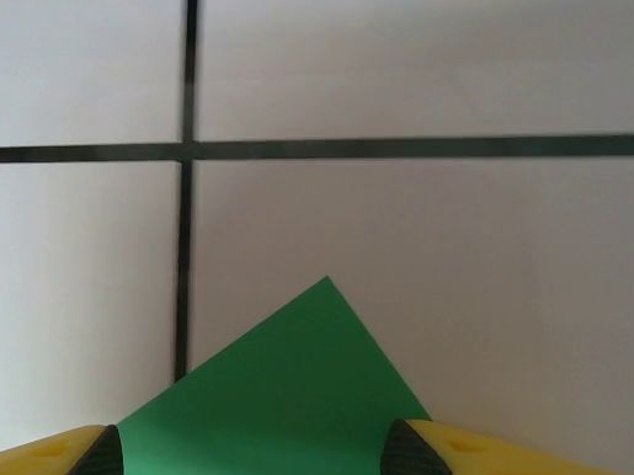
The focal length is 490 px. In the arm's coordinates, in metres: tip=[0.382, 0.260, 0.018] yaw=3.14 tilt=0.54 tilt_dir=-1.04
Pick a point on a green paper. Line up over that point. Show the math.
Green paper: pixel (252, 460)
Going straight down, the gripper lands at: (267, 434)
Offset right in the image ≈ -0.004 m
Offset up in the image ≈ -0.006 m
Image right, in the arm's axes = (cos(yaw), sin(yaw)) = (cos(3.14), sin(3.14)) = (-1.000, 0.002)
Image up, in the arm's axes = (-sin(yaw), cos(yaw)) = (-0.002, -1.000)
Move = offset right * image right + offset up * image up = -0.004 * (-1.000, 0.002) + (-0.006) * (-0.002, -1.000) = (0.004, 0.006) m
Goal = tip + move = (0.382, 0.260) + (0.004, 0.006) = (0.386, 0.266) m
Distance to move = sqrt(0.004^2 + 0.006^2) = 0.007 m
Lined up to begin with (within 0.02 m)? 0.007 < 0.02, so yes
